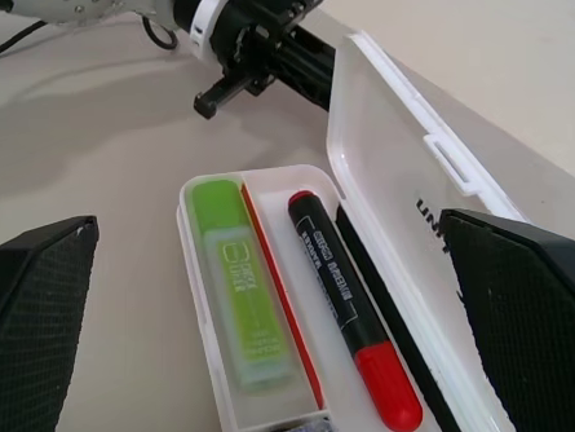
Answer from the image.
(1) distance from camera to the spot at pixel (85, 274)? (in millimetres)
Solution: The depth is 94 millimetres.
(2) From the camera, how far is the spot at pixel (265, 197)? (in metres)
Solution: I'd say 0.301 metres.
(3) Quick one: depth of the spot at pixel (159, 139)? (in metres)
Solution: About 0.326 metres from the camera.
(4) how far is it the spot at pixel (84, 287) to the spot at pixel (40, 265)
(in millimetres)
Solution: It's about 22 millimetres.
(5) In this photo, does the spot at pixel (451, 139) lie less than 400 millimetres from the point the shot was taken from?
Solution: Yes.
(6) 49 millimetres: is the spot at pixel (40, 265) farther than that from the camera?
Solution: Yes.
